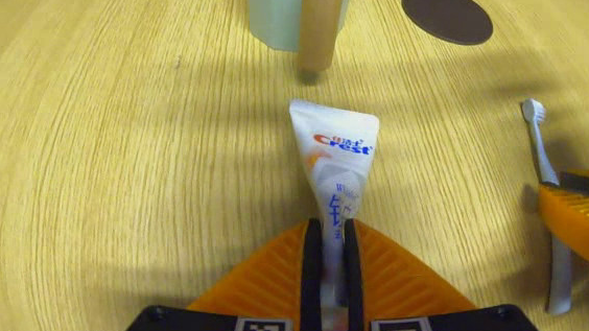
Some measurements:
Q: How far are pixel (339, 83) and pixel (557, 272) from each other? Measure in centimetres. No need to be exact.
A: 20 cm
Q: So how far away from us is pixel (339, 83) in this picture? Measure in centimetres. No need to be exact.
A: 21 cm
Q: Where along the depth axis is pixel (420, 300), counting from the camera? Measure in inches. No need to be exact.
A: 4 in
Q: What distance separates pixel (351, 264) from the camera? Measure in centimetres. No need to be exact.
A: 12 cm
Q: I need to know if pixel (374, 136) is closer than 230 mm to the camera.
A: Yes
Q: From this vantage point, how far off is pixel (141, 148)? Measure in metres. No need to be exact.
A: 0.19 m
